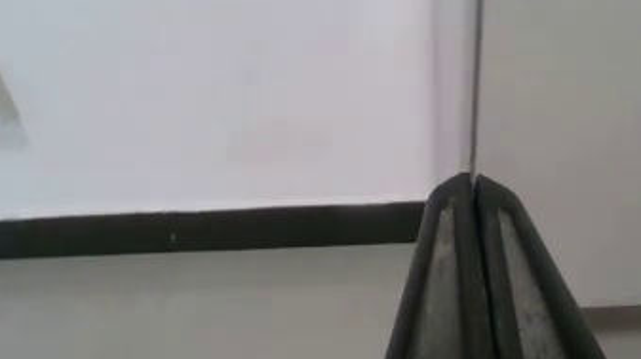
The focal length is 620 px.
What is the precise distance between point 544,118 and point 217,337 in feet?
1.385

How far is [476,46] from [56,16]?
43.1cm

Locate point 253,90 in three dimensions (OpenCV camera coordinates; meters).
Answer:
(-0.065, -0.090, 0.657)

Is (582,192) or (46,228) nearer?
(582,192)

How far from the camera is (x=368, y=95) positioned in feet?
2.132

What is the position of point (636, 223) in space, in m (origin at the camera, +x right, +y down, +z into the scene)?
(0.245, 0.033, 0.451)

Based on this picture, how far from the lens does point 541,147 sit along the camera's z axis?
41.6 cm

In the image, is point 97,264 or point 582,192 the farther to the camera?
point 97,264

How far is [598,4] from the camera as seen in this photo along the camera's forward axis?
357 mm

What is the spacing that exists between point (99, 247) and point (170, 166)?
0.144 metres

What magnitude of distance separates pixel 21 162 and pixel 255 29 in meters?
0.301

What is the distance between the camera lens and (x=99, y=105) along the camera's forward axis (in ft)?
2.227

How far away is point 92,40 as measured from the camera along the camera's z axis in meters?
0.644

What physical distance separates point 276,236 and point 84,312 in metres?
0.221

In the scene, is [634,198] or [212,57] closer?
[634,198]

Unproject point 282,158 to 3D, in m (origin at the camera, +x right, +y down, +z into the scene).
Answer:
(-0.040, -0.022, 0.696)

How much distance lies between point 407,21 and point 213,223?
320 millimetres

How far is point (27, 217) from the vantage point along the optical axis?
2.483 feet

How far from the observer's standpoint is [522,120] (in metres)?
0.404

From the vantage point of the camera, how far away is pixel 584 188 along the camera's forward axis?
43.4cm

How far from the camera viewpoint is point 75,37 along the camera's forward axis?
2.109 ft
